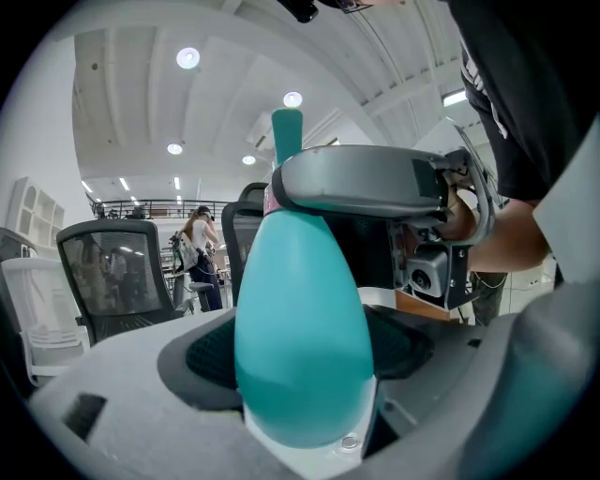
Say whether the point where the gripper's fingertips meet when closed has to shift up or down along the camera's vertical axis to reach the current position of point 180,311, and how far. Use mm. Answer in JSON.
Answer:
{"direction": "down", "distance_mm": 223}

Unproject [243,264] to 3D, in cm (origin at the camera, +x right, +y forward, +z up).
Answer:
(-23.1, 55.1, -10.1)

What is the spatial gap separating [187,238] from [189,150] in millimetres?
4971

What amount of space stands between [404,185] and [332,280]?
0.061m

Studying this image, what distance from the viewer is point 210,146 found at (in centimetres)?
405.2

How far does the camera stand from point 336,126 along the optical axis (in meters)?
3.711

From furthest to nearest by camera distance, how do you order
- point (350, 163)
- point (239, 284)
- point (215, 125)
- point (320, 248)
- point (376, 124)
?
point (215, 125) > point (376, 124) > point (239, 284) > point (320, 248) > point (350, 163)

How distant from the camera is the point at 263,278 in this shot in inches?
3.27

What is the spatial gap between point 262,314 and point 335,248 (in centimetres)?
6.1

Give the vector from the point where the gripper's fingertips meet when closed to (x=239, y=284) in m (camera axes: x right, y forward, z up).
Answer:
(-0.259, 0.438, -0.131)

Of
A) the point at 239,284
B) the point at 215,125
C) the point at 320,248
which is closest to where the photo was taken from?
the point at 320,248

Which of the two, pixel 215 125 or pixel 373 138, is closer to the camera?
pixel 373 138

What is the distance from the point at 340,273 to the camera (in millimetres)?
85

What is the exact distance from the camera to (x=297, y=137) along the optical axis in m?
0.094

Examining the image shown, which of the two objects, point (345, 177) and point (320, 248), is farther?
point (320, 248)

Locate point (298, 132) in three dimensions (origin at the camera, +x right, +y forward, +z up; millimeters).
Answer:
(-1, 92, 82)

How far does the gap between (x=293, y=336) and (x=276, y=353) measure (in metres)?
0.015

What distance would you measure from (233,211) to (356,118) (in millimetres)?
2028

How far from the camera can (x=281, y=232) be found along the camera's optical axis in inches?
3.64

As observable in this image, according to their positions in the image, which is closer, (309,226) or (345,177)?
(345,177)

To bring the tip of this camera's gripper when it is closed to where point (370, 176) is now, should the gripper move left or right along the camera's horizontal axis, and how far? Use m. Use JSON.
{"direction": "right", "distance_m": 0.020}

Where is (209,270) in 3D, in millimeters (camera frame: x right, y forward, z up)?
(-895, 1248, -301)

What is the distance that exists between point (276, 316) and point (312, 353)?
0.029m

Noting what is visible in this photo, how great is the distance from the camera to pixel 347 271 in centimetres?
8.9

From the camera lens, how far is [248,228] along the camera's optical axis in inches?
22.55

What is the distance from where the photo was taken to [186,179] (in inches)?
164.37

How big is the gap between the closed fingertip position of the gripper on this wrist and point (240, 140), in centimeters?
595.0
